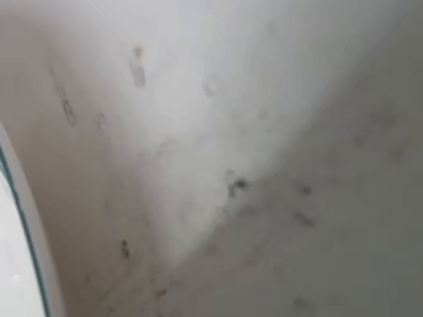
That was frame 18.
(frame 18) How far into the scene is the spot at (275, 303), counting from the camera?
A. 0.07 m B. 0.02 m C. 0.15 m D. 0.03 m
A. 0.07 m
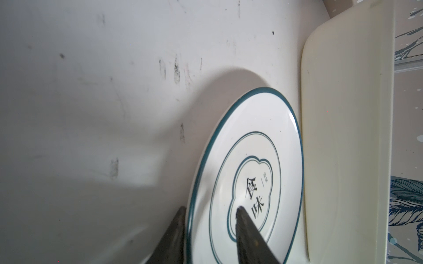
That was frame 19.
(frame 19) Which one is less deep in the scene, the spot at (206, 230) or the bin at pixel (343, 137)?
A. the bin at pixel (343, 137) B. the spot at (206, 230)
B. the spot at (206, 230)
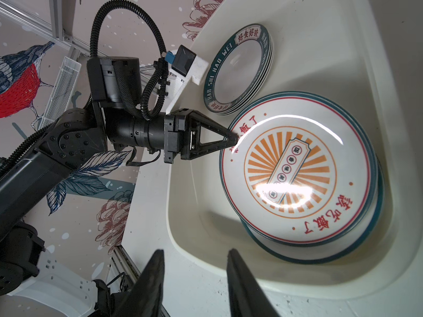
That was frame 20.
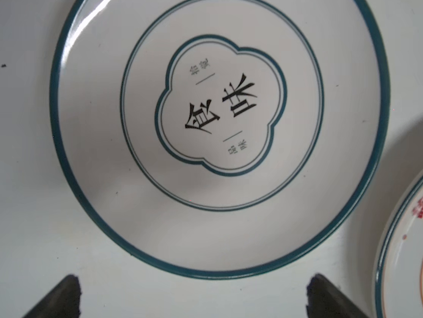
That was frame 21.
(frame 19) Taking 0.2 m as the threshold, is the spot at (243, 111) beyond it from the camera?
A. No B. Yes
A. No
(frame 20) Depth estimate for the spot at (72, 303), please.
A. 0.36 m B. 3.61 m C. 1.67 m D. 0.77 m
A. 0.36 m
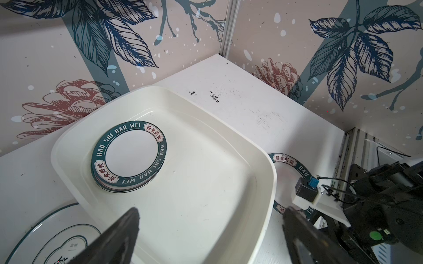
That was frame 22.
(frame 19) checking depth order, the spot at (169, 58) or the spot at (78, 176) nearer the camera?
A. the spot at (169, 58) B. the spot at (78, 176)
B. the spot at (78, 176)
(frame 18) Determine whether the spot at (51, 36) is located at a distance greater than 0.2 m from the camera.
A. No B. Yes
A. No
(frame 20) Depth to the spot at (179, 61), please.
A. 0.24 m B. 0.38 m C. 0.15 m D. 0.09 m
A. 0.24 m
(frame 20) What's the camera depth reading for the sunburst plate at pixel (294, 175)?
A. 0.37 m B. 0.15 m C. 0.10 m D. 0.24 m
D. 0.24 m
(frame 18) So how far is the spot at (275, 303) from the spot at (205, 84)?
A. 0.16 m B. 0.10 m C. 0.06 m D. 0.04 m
D. 0.04 m
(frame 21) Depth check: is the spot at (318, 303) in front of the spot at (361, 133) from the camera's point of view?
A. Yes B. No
A. Yes
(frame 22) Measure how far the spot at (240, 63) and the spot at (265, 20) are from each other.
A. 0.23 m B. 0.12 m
A. 0.23 m
